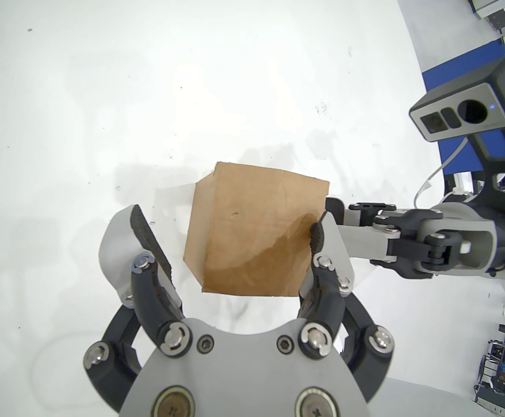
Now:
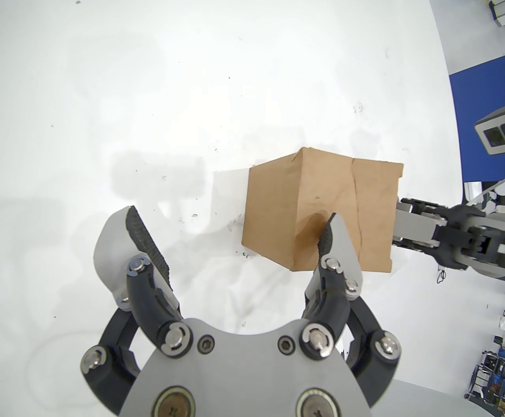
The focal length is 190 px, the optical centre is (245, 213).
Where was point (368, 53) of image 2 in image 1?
[327, 53]
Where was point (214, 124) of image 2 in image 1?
[163, 133]
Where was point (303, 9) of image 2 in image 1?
[254, 15]
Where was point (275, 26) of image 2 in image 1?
[224, 34]
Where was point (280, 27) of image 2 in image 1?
[229, 35]
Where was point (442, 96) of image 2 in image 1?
[412, 90]
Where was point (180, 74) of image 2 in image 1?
[124, 87]
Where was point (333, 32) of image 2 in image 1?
[287, 36]
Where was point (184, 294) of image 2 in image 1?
hidden
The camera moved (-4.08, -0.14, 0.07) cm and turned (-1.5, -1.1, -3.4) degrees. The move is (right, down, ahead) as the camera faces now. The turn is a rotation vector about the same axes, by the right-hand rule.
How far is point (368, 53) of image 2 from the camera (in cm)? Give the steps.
Same point in image 1: (327, 53)
Lens distortion: too large to triangulate
Estimated depth: about 26.7 cm
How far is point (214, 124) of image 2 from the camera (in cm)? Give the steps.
Same point in image 1: (163, 133)
Lens distortion: small
With the camera's turn undone = (163, 133) rotated by (1.5, 1.1, 3.4) degrees = (171, 123)
Disparity in x = 171 - 214 = -43 px
Pixels from centre = 171 - 245 = -74 px
Depth = (focal length * move right - pixels from centre * move ahead) / disparity = (190 * (-4.08) - (-74) * 0.07) / (-43) = (-775.2 - (-5.18)) / (-43) = -770.02 / (-43) = 17.9 cm
